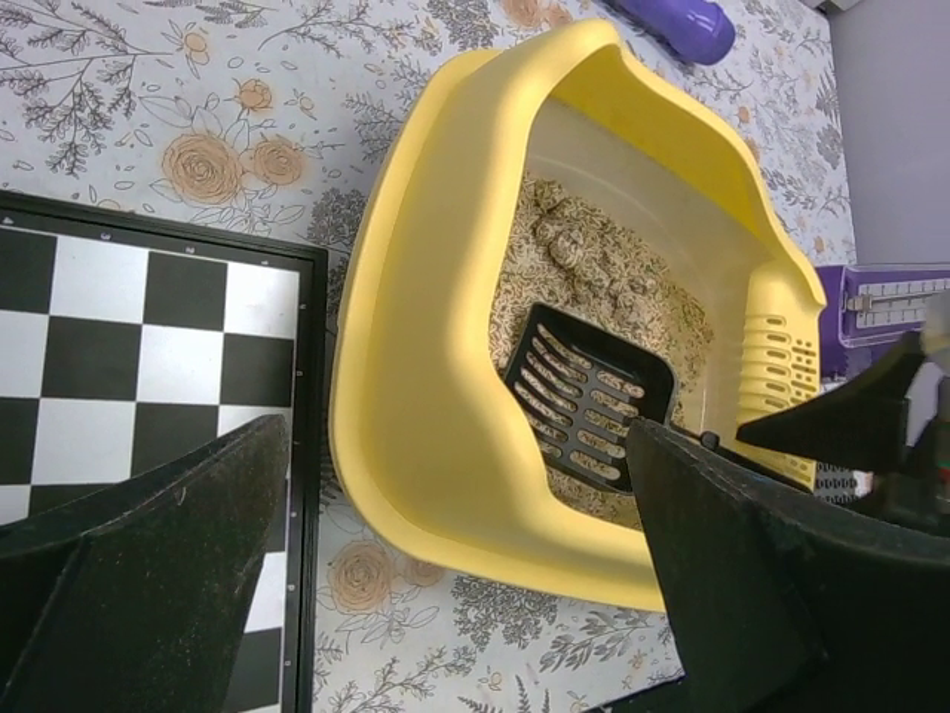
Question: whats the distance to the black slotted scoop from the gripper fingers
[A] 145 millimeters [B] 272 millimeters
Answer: B

